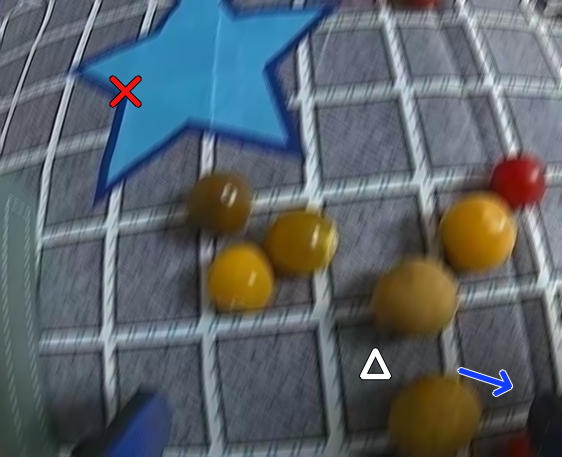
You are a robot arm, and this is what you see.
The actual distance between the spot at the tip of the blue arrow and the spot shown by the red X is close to 198 millimetres.
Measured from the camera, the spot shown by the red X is 185 millimetres away.
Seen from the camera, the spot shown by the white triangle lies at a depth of 129 millimetres.
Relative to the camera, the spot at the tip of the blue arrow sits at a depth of 119 millimetres.
